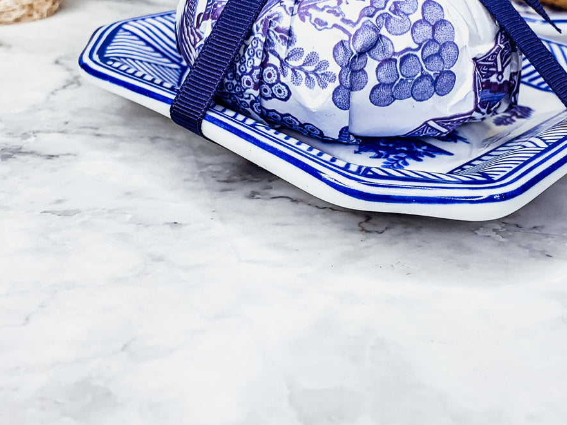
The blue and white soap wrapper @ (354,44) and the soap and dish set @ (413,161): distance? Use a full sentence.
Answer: As the crow flies, the blue and white soap wrapper @ (354,44) to the soap and dish set @ (413,161) is 3.2 cm.
